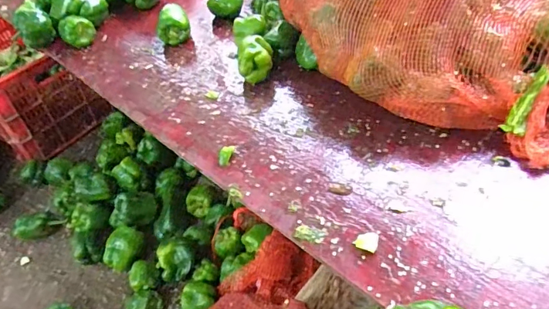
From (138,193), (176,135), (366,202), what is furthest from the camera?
(138,193)

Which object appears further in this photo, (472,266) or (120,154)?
(120,154)

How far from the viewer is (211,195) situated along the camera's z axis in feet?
3.207

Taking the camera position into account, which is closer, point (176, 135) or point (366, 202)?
point (366, 202)

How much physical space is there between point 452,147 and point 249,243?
0.443m

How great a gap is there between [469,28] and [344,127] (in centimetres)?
23.0

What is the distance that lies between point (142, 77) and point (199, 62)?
0.378 ft

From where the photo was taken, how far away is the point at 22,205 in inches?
41.77

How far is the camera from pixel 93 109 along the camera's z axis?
1.212 metres

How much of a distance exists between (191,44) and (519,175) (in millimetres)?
661

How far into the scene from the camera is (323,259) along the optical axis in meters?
0.548

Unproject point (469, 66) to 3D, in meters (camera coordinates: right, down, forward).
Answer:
(0.284, -0.128, 0.638)

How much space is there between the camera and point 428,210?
1.898ft

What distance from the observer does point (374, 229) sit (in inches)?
22.29

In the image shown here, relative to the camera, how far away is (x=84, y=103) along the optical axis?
1.186 metres

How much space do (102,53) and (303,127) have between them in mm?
490

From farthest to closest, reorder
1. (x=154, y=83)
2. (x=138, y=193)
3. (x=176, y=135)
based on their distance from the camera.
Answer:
(x=138, y=193)
(x=154, y=83)
(x=176, y=135)

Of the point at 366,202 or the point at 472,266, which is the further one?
the point at 366,202

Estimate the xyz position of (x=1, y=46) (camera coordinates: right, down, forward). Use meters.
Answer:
(-0.804, -0.318, 1.297)

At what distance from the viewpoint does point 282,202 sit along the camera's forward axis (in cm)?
61.2

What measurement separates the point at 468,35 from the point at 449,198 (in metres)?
0.241

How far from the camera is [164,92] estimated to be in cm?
82.2

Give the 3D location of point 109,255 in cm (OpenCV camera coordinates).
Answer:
(-34.4, 21.0, 91.4)
